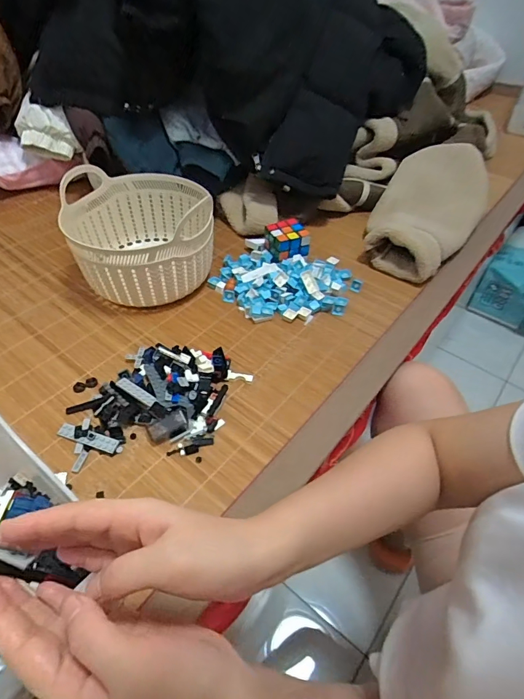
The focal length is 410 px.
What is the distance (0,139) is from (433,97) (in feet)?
3.211

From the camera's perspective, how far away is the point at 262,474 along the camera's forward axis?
47.5 cm

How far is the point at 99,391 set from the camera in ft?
1.781

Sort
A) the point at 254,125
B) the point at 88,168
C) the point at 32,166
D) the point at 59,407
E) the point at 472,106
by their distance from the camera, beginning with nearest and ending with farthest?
the point at 59,407 → the point at 88,168 → the point at 254,125 → the point at 32,166 → the point at 472,106

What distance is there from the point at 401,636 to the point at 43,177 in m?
1.010

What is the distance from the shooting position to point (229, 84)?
69.8 centimetres

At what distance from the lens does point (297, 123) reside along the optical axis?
793 millimetres

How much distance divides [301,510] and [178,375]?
1.025 ft

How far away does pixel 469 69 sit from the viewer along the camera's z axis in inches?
54.05

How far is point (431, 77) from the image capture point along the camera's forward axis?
3.219ft

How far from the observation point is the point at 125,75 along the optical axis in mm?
720

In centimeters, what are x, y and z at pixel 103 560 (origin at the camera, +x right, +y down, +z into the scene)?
(-10.5, 13.9, 27.3)

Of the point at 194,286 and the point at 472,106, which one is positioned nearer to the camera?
the point at 194,286

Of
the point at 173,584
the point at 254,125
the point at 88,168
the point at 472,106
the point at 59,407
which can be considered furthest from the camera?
the point at 472,106

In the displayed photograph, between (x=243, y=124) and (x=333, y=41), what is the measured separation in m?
0.276

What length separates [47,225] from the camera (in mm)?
812

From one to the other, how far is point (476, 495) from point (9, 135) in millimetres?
1040

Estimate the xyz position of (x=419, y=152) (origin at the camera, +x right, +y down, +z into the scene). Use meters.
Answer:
(0.329, -0.412, 0.867)

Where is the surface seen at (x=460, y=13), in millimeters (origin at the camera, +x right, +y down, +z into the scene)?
(640, -1080, 1330)

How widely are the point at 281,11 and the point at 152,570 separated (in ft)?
2.969

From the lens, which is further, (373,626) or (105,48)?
(373,626)

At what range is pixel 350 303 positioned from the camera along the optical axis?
677mm
